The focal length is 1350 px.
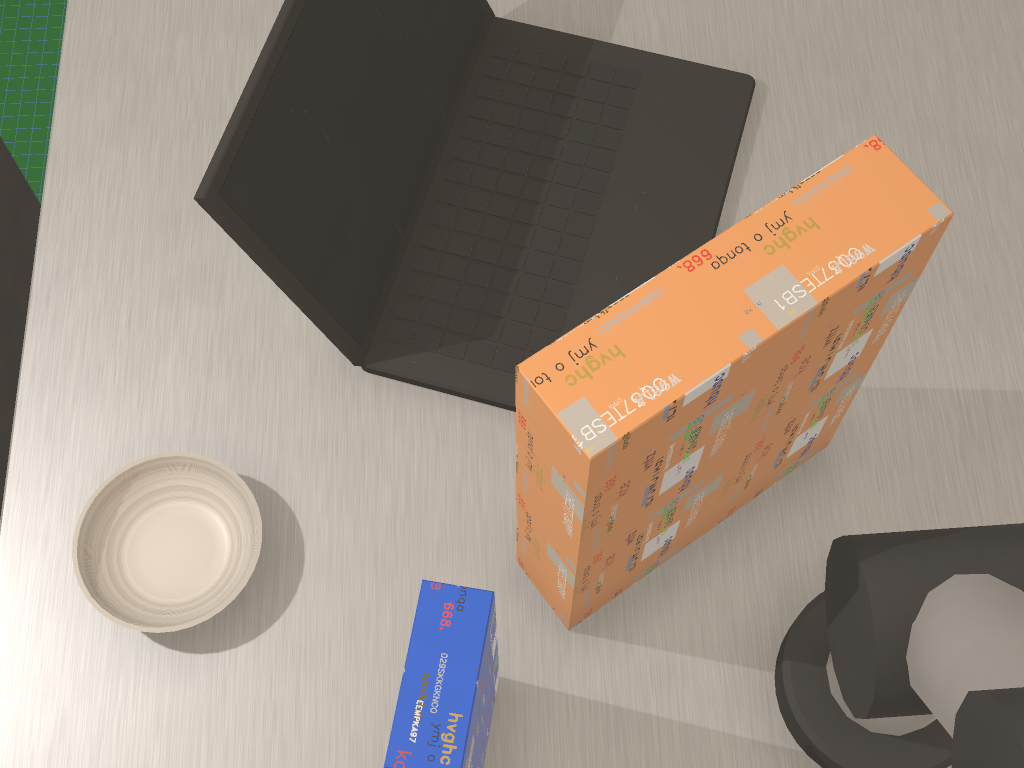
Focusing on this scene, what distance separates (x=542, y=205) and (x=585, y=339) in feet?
1.206

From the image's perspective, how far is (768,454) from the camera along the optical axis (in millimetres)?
794

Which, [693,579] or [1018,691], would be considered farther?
[693,579]

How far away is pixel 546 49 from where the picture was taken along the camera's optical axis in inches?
39.83

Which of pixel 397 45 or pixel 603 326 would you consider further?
pixel 397 45

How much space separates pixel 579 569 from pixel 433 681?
120 mm

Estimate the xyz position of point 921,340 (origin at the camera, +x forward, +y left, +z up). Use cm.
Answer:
(92.1, -27.9, 3.0)

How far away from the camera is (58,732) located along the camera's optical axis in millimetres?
813

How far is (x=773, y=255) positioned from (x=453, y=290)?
34.4 centimetres

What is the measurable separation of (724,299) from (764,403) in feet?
0.325

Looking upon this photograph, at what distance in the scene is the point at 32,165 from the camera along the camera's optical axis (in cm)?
204.2

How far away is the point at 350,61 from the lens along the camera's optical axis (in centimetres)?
86.7

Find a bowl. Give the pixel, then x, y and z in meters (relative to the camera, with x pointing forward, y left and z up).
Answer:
(167, 542), at (0.859, 0.219, -0.101)

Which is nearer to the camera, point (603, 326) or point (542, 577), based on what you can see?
point (603, 326)

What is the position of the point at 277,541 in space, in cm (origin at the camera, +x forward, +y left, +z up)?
(86.3, 15.0, -10.0)

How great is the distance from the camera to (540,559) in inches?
31.02

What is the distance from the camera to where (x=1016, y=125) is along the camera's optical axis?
3.266 ft

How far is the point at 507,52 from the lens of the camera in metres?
1.010

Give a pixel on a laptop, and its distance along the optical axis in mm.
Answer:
[466,180], 962 mm
